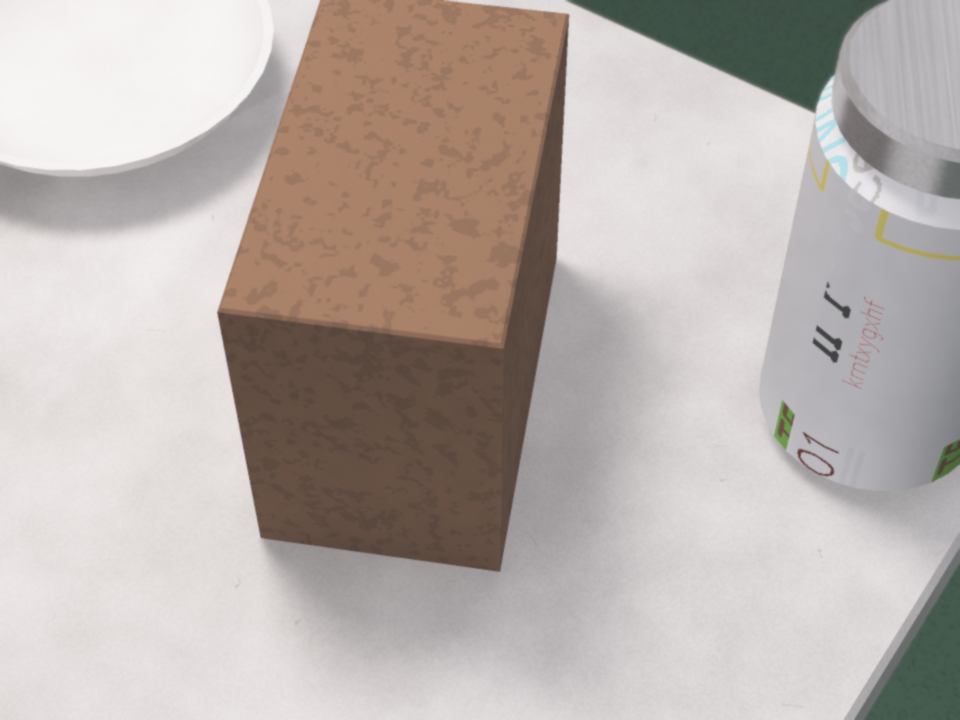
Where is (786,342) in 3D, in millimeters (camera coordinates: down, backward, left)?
(-5, -447, -79)

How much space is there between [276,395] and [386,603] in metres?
0.07

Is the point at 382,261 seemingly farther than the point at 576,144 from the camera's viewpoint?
No

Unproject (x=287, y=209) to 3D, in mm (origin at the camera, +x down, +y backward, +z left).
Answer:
(-35, -403, 45)

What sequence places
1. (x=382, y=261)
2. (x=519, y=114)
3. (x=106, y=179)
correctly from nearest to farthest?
(x=382, y=261) → (x=519, y=114) → (x=106, y=179)

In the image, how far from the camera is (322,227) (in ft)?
1.31

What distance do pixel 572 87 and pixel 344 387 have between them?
0.663 ft

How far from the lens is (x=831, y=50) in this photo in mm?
1808

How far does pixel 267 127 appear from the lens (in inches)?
21.89

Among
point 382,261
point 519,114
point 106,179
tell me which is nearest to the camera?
point 382,261

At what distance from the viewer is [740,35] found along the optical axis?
182.3cm

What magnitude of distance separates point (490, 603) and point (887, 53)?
0.560 ft

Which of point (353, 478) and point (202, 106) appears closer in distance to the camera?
point (353, 478)

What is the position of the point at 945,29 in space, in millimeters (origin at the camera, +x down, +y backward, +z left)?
(-75, -391, -105)

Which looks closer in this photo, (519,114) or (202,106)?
(519,114)

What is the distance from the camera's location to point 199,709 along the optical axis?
0.43 m

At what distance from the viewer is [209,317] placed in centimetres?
50.8

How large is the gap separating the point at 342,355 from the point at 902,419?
0.481 feet

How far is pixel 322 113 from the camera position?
0.42 meters

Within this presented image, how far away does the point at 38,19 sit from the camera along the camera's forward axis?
0.58 m

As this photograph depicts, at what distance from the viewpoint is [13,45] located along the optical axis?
571mm

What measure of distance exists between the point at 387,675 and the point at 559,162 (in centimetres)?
14.8

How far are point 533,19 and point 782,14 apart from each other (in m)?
1.46
